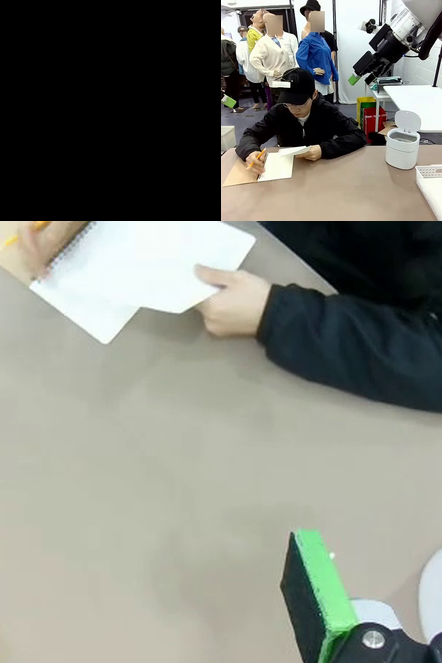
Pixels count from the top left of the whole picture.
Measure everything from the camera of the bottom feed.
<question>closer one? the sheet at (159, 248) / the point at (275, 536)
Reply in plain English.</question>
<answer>Depth-wise, of the sheet at (159, 248) and the point at (275, 536), the nearer is the point at (275, 536).</answer>
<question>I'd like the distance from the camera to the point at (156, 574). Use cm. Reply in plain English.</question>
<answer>Measured from the camera, the point at (156, 574) is 54.7 cm away.</answer>
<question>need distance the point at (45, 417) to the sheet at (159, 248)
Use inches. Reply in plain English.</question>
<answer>In the real scene, the point at (45, 417) and the sheet at (159, 248) are separated by 10.0 in, point to point.</answer>
